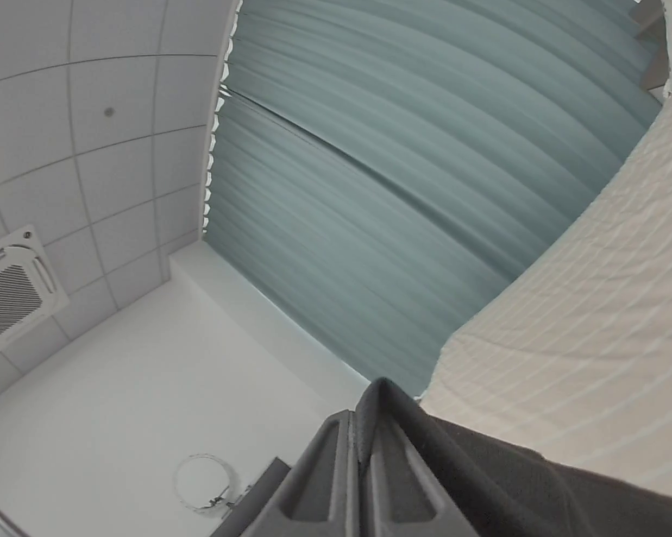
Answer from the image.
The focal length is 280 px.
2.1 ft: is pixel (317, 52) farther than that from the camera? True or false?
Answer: True.
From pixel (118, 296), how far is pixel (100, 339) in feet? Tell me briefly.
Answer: I get 1.6 ft.
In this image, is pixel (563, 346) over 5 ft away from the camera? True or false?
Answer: False.
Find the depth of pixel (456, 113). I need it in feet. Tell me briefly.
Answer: About 4.2 ft from the camera.
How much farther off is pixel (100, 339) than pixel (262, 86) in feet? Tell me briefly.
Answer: About 1.7 ft further away.
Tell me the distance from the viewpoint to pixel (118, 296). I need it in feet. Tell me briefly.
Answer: Pixel (118, 296) sits about 8.3 ft away.
